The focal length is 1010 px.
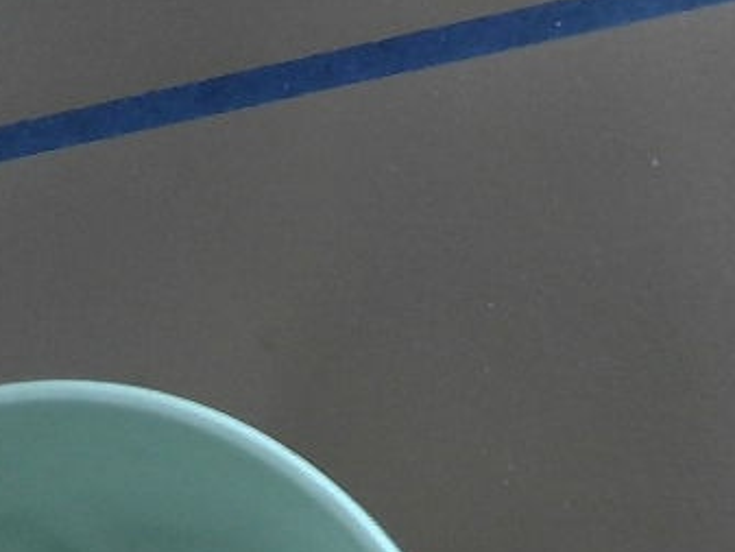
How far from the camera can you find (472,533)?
233mm

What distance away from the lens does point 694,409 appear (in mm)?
226

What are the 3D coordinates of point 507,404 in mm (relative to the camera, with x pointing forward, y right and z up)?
(235, 33, -30)

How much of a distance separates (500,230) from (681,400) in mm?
57

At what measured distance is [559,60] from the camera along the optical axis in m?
0.243

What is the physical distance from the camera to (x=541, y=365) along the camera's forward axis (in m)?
0.234

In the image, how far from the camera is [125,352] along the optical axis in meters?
0.258

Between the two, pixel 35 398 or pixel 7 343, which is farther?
pixel 7 343

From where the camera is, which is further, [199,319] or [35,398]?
[199,319]

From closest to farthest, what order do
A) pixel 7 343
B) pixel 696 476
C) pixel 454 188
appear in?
pixel 696 476 < pixel 454 188 < pixel 7 343

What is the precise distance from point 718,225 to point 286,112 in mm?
109

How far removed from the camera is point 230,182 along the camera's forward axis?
0.258m

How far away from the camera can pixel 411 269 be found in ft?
0.802

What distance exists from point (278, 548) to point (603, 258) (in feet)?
0.325

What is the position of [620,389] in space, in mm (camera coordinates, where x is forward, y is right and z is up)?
(230, 58, -26)

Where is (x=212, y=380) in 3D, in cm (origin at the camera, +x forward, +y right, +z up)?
(25.2, -3.8, -2.6)

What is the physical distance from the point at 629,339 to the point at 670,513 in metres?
0.040

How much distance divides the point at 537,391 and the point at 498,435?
0.045 feet

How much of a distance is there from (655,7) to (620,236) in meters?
0.056

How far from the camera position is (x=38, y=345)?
0.264 m

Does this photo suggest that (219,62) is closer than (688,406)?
No

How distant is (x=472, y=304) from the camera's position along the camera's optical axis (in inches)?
9.45

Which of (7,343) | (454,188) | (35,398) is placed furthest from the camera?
(7,343)
